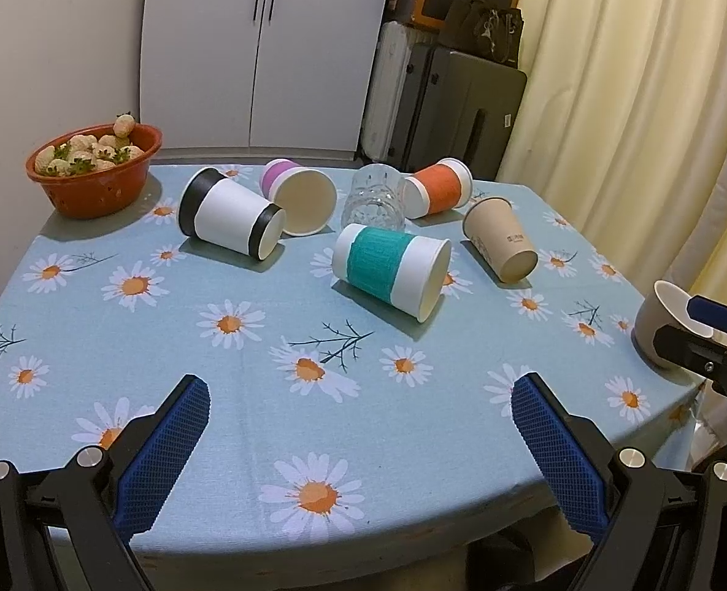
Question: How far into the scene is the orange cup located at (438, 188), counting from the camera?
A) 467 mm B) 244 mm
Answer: A

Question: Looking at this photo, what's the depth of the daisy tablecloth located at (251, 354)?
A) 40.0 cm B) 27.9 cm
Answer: B

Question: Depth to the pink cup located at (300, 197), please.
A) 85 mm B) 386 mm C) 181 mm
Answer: B

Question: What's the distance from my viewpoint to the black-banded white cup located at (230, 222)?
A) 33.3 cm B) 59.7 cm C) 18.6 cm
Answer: A

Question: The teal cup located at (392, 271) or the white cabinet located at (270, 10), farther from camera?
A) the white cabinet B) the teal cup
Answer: A

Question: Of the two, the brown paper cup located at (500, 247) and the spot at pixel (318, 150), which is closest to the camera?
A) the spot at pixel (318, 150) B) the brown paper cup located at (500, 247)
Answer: B

